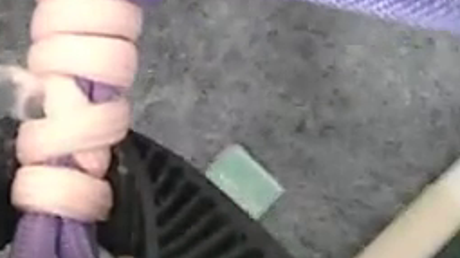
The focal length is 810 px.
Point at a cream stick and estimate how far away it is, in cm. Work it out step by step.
Position in the image: (412, 242)
Edges: (397, 216), (435, 254)
Apparent span = √((435 - 397)² + (254 - 216)²) = 54 px
Actual span ≈ 1.3 cm
Depth = focal length · actual span / apparent span = 810 · 1.3 / 54 = 19.5 cm
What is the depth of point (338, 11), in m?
0.220
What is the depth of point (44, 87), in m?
0.116
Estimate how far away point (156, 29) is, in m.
0.217
